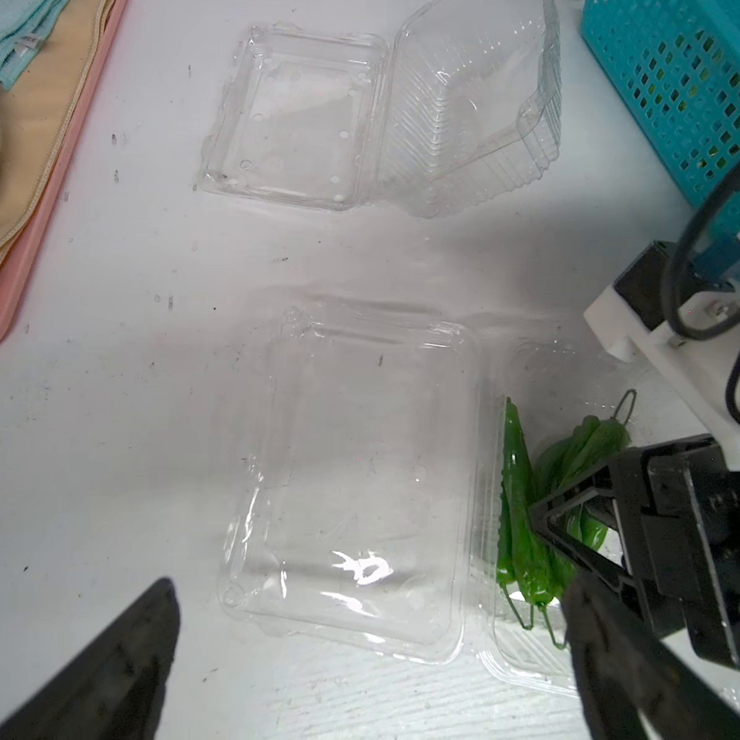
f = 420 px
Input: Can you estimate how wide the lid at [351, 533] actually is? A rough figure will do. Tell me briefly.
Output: 15 centimetres or so.
